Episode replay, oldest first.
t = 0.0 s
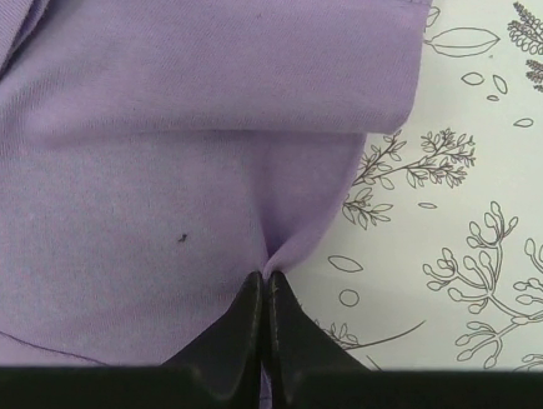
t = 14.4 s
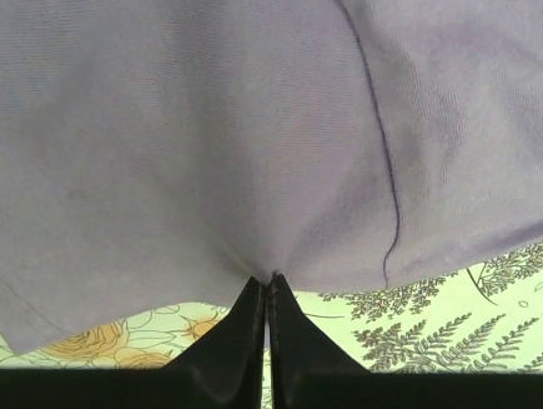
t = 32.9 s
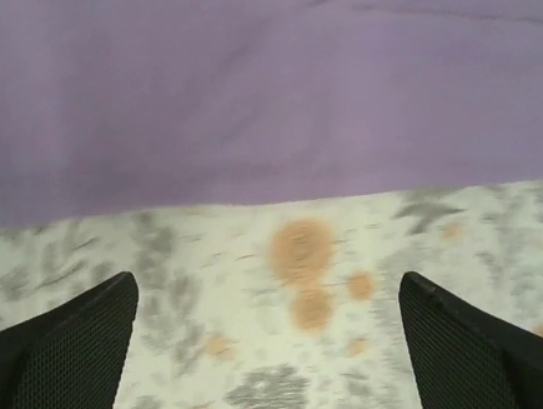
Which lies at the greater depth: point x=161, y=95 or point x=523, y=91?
Point x=523, y=91.
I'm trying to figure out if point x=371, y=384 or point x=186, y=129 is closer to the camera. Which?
Point x=186, y=129.
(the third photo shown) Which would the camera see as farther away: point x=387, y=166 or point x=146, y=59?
Point x=387, y=166.
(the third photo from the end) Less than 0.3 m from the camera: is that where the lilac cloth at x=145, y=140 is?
Yes.
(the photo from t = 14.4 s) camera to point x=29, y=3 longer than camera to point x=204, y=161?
No.
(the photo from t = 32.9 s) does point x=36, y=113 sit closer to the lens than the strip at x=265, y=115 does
Yes.
